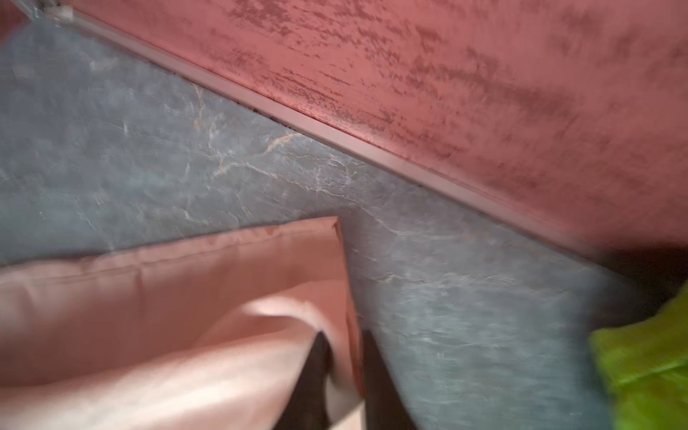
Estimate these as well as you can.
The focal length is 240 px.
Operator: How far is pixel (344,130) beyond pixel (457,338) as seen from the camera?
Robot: 7.2cm farther.
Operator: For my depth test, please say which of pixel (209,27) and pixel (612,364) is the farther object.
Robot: That would be pixel (209,27).
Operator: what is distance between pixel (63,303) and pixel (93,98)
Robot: Best guess: 24.7cm.
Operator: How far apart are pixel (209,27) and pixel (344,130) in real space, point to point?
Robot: Looks like 19.1cm.
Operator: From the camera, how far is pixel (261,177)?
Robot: Its depth is about 29.2cm.
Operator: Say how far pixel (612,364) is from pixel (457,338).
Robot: Somewhere around 12.2cm.
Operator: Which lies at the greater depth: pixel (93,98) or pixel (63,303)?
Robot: pixel (93,98)
